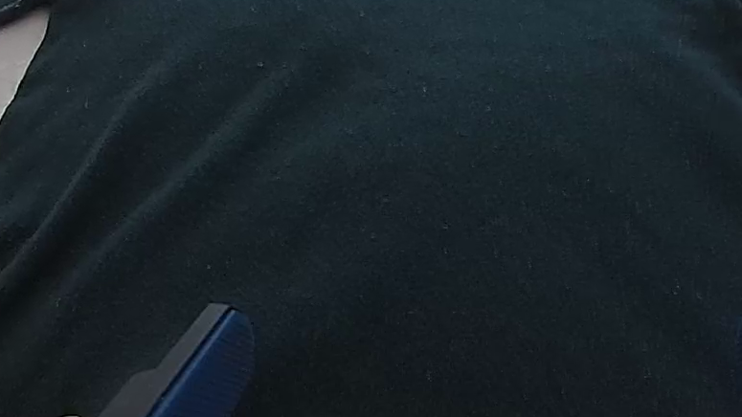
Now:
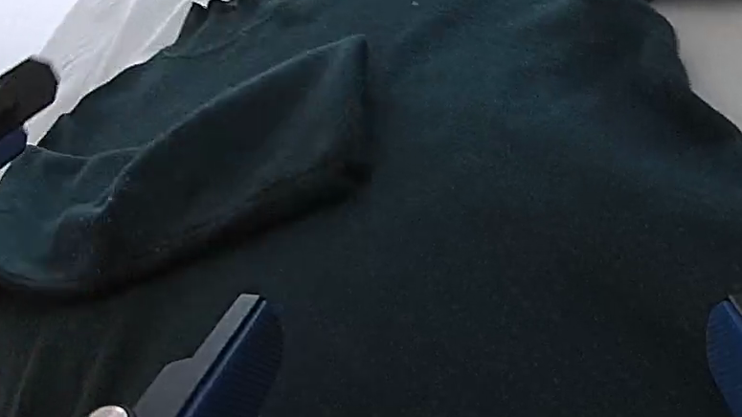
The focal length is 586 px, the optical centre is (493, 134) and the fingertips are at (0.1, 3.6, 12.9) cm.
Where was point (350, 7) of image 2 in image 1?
out of view
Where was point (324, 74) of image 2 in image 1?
out of view
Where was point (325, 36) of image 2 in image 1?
out of view
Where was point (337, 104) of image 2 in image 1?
out of view
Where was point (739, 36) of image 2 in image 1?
out of view
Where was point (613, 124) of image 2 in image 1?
[727, 77]
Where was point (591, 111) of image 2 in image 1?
[715, 63]
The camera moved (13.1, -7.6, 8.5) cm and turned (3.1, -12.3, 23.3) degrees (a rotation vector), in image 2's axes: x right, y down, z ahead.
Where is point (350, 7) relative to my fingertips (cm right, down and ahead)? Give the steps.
Same point in image 1: out of view, so can't triangulate
Depth by eye ≈ 32.6 cm
Right of the camera ≈ -8.2 cm
Down from the camera ≈ -7.4 cm
From the fingertips = (right, down, depth) − fingertips = (-8.2, -7.4, 32.6) − (0.1, 3.6, 12.9) = (-8.3, -11.0, 19.7) cm
Would closing now pinch that exact spot? no
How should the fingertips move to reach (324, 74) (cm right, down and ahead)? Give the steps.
Same point in image 1: out of view, so can't triangulate
Depth by eye ≈ 27.7 cm
Right of the camera ≈ -8.3 cm
Down from the camera ≈ -2.9 cm
From the fingertips = (right, down, depth) − fingertips = (-8.3, -2.9, 27.7) − (0.1, 3.6, 12.9) = (-8.4, -6.5, 14.8) cm
Would closing now pinch that exact spot? no
